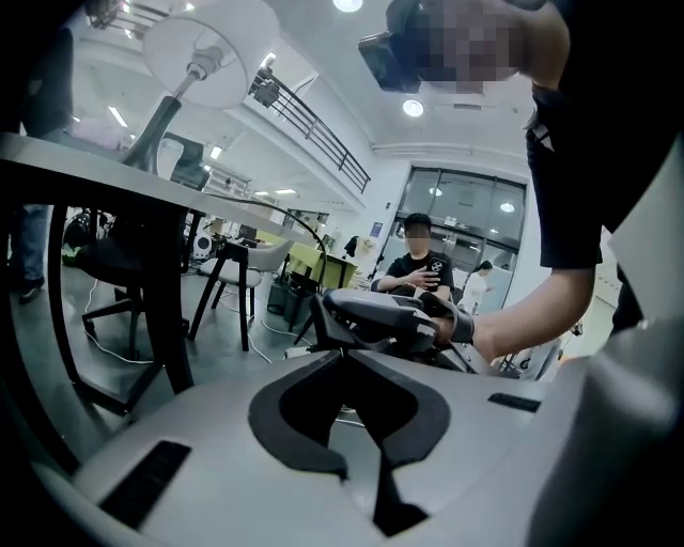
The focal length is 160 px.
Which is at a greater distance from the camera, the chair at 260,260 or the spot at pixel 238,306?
spot at pixel 238,306
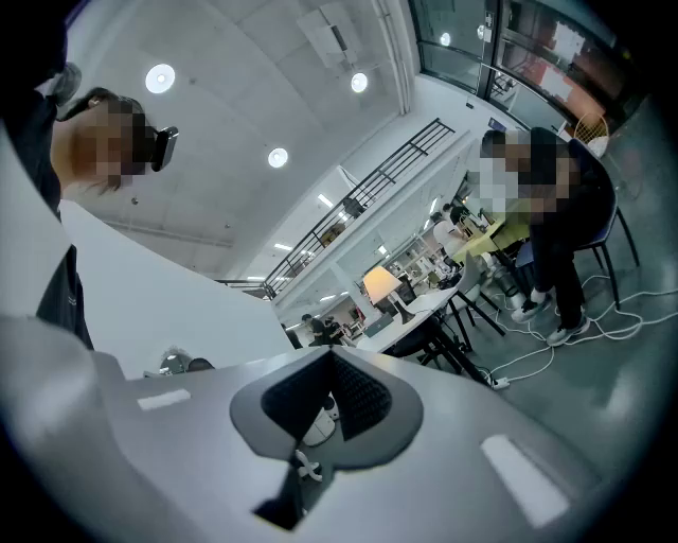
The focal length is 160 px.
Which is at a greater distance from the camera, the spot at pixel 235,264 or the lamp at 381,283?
spot at pixel 235,264
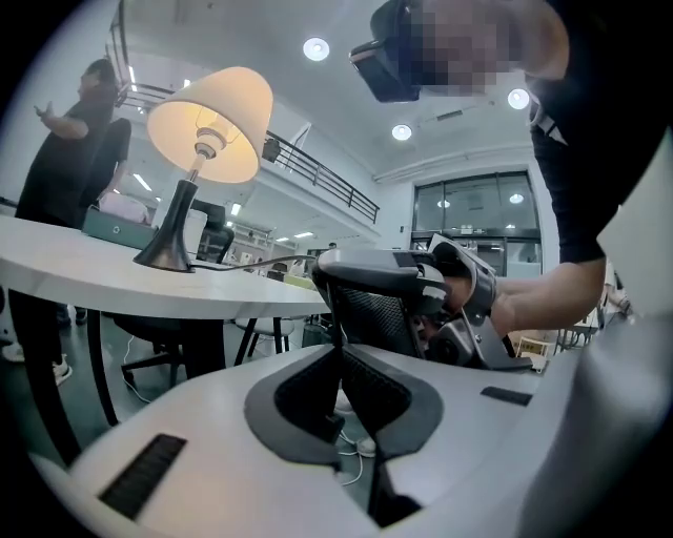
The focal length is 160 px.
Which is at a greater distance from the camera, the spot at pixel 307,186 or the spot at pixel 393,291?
spot at pixel 307,186
